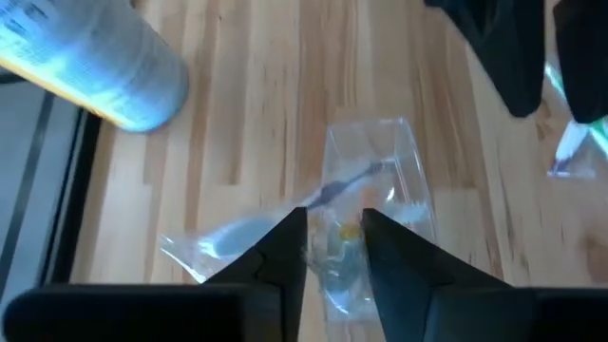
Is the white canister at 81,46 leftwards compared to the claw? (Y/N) Y
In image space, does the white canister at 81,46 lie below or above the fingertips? In the picture, the white canister at 81,46 is above the fingertips.
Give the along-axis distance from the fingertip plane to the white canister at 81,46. The gripper's remaining advance to be level with the white canister at 81,46 is 15.2 centimetres.
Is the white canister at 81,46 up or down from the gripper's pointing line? In the end effector's frame, the vertical direction toward the white canister at 81,46 is up.
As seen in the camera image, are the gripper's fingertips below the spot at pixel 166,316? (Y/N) N.
